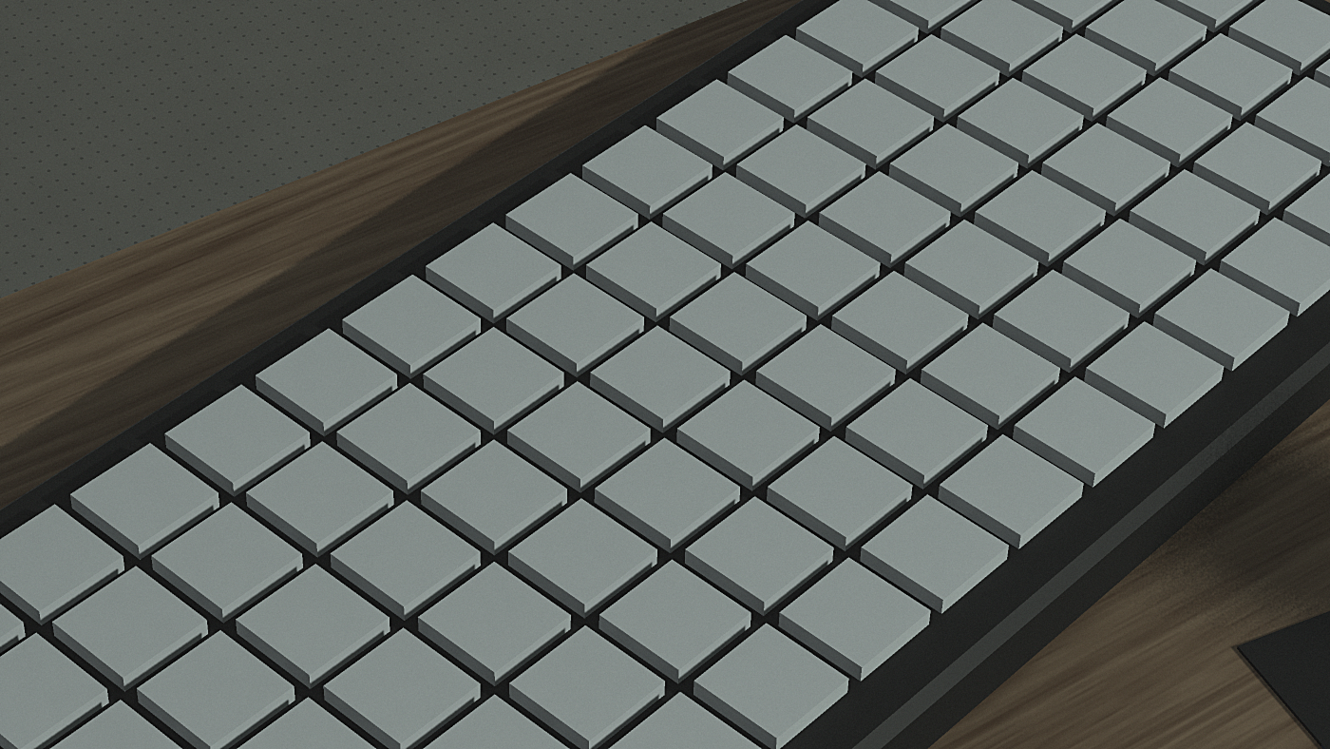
1. Camera-to-pixel 246,436 range? Answer in a sentence.
The camera is separated from pixel 246,436 by 492 millimetres.
2. How do pixel 445,116 and pixel 596,270 compare, which is closer to the camera? Answer in a sentence.
Between pixel 445,116 and pixel 596,270, the one that comes first in depth is pixel 596,270.
3. What distance separates pixel 260,383 from the camera? Answer in a sentence.
By my estimate, pixel 260,383 is 503 millimetres from the camera.
4. Let me check the distance from pixel 445,116 to pixel 596,270. Tell me briefly.
Straight-line distance, pixel 445,116 to pixel 596,270: 1213 millimetres.
